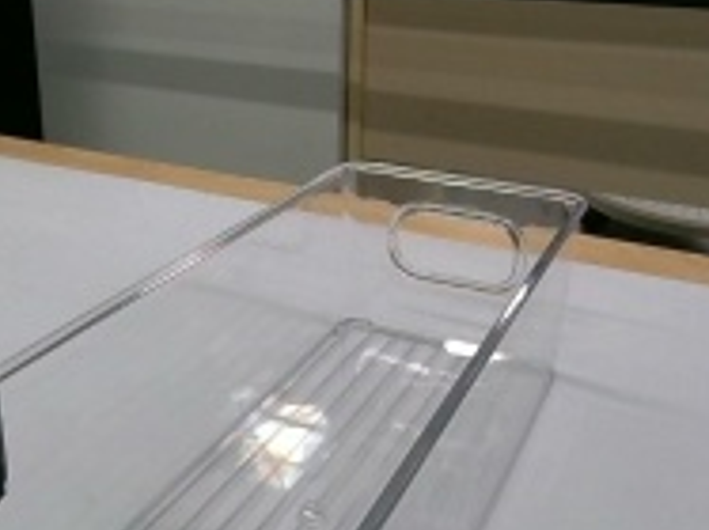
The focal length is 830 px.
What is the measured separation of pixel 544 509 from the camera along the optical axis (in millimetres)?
255

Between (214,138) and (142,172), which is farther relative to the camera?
(214,138)

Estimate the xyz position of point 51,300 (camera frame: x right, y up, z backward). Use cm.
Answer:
(-14.2, -1.7, -37.9)

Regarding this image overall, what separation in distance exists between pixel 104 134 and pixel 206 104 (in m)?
0.304

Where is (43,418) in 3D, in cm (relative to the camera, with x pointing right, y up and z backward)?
(-7.8, -3.8, -20.1)

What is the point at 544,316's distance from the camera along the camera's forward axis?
0.267m

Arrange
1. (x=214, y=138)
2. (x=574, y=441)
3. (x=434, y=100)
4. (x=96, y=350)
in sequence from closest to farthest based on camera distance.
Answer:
1. (x=96, y=350)
2. (x=574, y=441)
3. (x=434, y=100)
4. (x=214, y=138)

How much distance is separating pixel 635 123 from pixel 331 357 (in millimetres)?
1206

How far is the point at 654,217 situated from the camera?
2.002 meters

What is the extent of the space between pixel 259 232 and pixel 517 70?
125.4cm

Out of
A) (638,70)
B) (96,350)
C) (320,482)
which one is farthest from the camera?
(638,70)

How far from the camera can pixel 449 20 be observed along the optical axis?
146.9 cm

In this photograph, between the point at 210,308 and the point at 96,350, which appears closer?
the point at 96,350

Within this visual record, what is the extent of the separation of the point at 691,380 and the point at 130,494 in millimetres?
219

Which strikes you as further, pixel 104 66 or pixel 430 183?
pixel 104 66

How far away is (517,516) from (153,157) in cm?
168.8

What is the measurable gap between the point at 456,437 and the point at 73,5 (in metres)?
1.809

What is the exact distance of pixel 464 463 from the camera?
0.201 m

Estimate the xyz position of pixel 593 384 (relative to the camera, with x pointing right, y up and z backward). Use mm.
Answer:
(93, -47, -326)

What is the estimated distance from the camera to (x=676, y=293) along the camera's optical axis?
40.4cm

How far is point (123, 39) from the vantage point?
1.749 meters

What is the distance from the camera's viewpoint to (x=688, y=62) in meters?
1.334

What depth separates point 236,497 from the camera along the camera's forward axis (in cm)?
25.2
